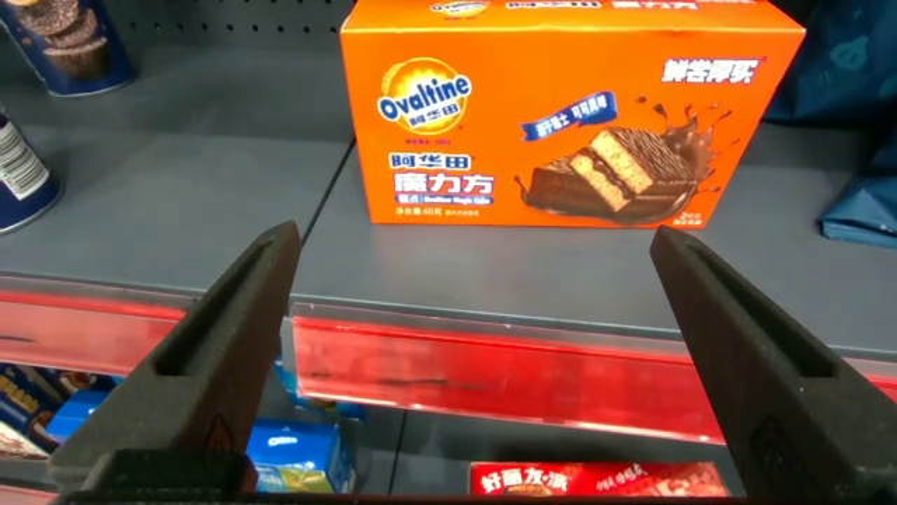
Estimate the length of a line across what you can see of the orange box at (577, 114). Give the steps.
Actual span ≈ 19.8 cm
Endpoints: (353, 114), (761, 114)
Span in the image = 761 - 353 = 408 px
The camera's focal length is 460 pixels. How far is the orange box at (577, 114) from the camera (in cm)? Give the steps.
Distance from the camera = focal length · actual span / span in the image = 460 · 19.8 / 408 = 22.3 cm
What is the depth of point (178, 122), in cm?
36.0
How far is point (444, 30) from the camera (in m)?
0.200
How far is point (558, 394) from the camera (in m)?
0.226
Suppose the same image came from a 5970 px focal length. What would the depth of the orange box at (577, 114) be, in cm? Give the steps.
Distance from the camera = focal length · actual span / span in the image = 5970 · 19.8 / 408 = 289.7 cm
